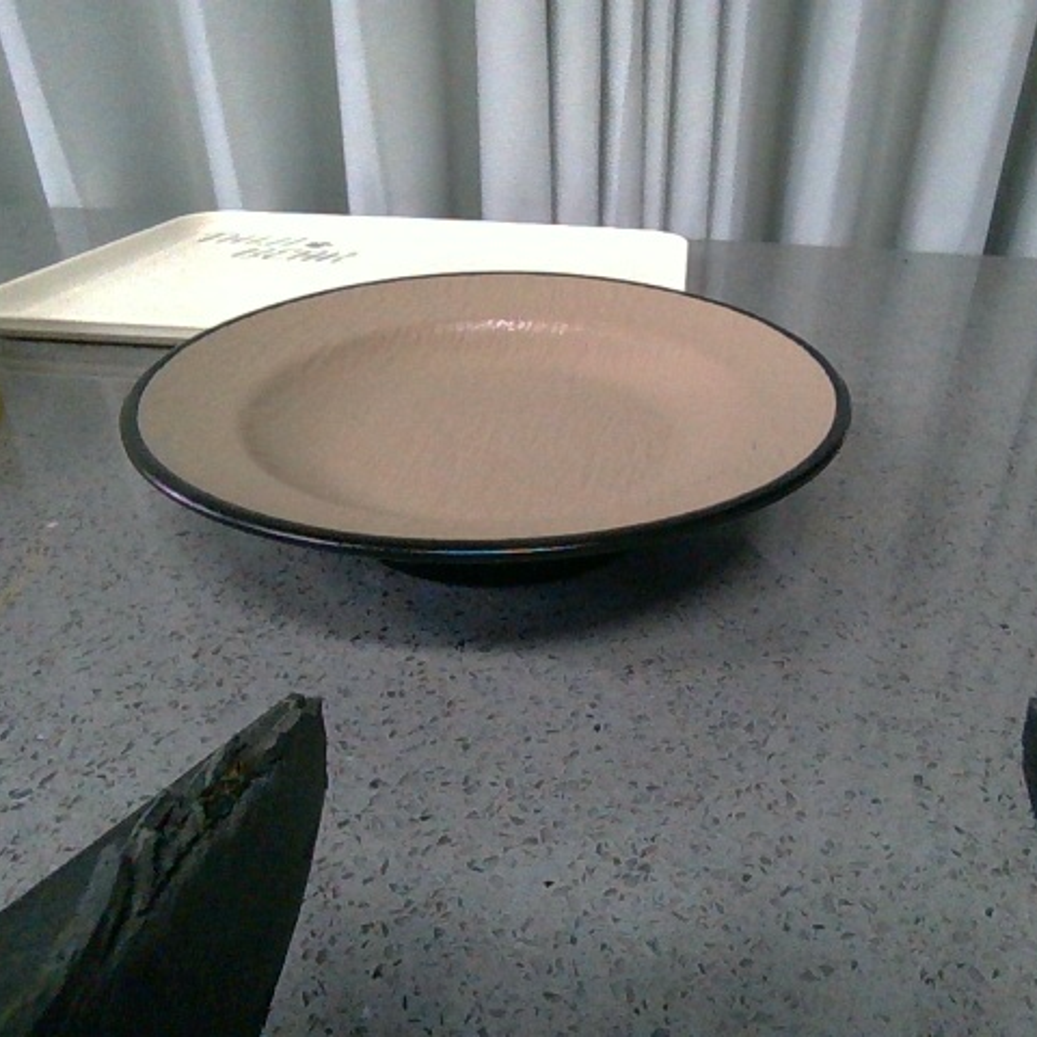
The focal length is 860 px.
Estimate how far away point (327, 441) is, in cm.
29.0
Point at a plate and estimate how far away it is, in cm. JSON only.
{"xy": [448, 422], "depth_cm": 31.3}
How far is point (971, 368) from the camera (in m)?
0.433
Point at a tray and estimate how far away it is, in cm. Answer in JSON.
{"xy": [193, 271], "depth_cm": 56.9}
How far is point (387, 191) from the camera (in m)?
0.662
